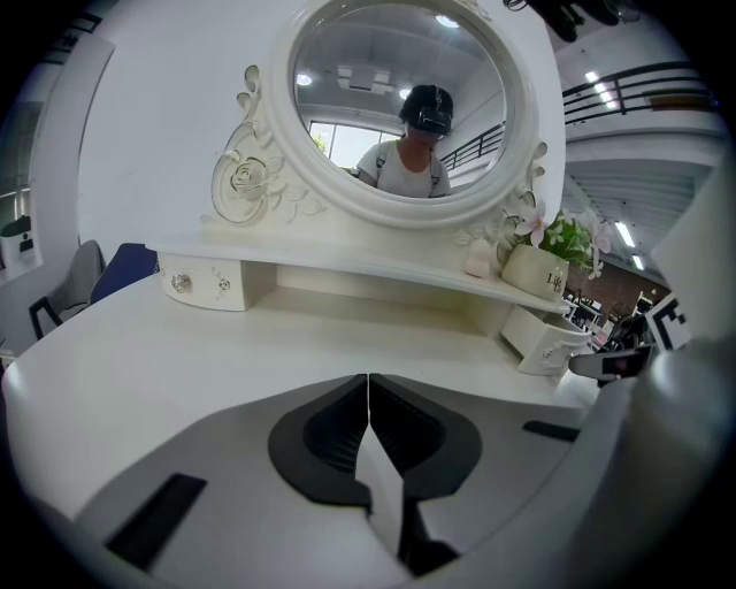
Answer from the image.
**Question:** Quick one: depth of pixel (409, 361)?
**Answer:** About 189 mm.

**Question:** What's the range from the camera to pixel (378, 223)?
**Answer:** About 277 mm.

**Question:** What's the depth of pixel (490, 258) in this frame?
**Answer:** About 244 mm.

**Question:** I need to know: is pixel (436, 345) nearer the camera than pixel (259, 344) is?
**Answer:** No.

